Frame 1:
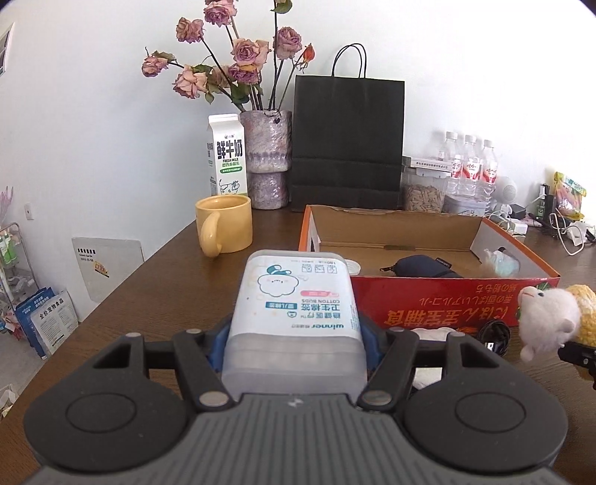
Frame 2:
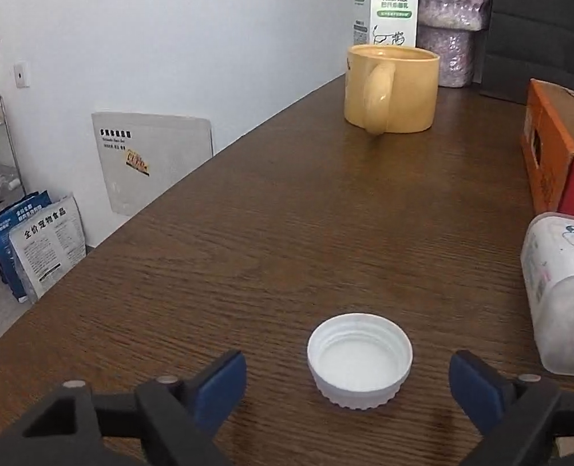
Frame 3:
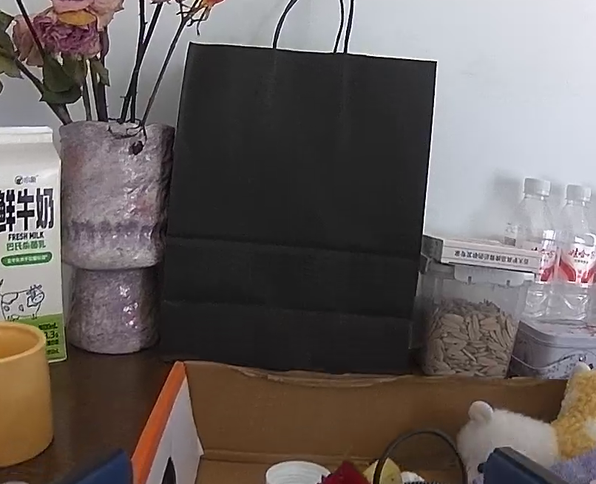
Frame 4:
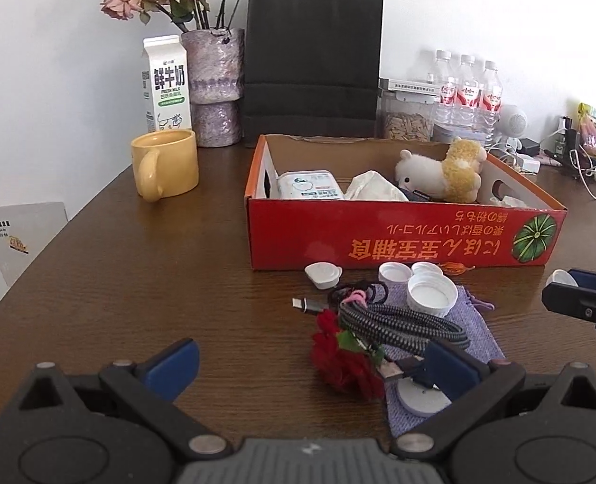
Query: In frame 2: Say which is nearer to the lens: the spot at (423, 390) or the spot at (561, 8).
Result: The spot at (423, 390).
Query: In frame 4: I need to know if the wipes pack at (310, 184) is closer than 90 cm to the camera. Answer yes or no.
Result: Yes.
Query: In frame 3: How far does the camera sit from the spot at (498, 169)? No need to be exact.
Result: 65 cm.
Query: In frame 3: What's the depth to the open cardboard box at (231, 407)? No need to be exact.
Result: 35 cm.
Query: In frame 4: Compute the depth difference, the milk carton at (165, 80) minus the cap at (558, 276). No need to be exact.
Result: 37 cm.
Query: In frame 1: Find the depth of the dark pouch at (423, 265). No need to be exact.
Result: 34 cm.
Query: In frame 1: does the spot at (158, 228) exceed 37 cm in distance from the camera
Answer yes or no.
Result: Yes.
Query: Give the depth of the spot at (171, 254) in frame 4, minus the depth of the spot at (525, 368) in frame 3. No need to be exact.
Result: -21 cm.
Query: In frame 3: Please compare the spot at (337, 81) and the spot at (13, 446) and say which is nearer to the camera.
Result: The spot at (13, 446).
